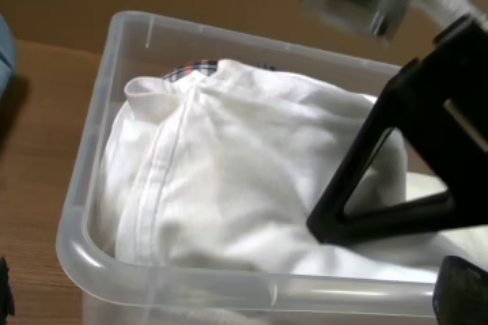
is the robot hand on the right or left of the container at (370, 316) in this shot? left
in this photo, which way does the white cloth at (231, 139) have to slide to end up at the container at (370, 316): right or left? right
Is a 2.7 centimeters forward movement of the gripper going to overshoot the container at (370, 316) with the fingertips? no
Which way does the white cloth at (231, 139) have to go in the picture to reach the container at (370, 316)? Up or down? down
